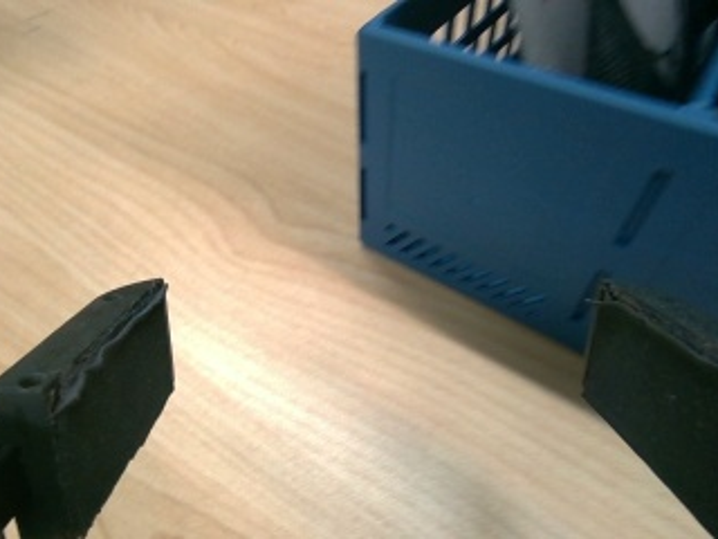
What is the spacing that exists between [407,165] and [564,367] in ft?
0.282

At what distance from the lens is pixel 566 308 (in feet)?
0.522

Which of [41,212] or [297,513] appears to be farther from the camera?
[41,212]

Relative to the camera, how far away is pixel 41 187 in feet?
0.767

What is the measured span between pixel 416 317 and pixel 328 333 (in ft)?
0.107

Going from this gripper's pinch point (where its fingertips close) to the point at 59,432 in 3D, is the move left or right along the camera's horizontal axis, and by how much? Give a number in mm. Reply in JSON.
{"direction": "left", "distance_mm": 40}

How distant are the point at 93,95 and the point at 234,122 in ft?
0.323

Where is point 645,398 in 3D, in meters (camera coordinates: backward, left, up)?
(-0.079, -0.045, -0.020)

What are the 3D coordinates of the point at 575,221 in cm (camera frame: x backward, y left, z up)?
(-13.5, -5.9, 1.3)

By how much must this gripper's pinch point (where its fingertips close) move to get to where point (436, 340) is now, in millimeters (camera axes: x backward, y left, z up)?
(-62, -24, -19)

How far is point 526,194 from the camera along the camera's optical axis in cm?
13.8

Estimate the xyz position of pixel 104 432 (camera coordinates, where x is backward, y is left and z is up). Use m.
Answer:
(-0.069, 0.037, -0.024)

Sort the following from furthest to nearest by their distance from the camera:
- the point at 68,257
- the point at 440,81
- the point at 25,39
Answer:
the point at 25,39 → the point at 68,257 → the point at 440,81

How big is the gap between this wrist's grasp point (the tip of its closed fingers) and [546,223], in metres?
0.061

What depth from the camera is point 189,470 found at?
0.148m

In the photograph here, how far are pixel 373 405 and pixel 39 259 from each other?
0.515 feet

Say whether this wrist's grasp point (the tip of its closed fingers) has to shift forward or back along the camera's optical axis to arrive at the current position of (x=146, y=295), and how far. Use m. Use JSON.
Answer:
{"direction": "back", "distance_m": 0.028}

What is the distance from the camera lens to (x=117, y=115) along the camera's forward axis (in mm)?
271

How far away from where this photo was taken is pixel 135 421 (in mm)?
79

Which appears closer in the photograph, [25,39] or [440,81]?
[440,81]

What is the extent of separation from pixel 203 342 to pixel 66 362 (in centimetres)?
11.6

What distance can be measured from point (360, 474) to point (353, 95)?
0.205 meters

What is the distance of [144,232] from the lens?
0.212 m

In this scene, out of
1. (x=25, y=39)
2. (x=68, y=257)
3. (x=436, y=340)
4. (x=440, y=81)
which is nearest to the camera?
(x=440, y=81)

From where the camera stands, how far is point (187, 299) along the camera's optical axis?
7.43 inches

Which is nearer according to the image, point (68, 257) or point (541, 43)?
point (541, 43)

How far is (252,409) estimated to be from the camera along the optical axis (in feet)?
0.524
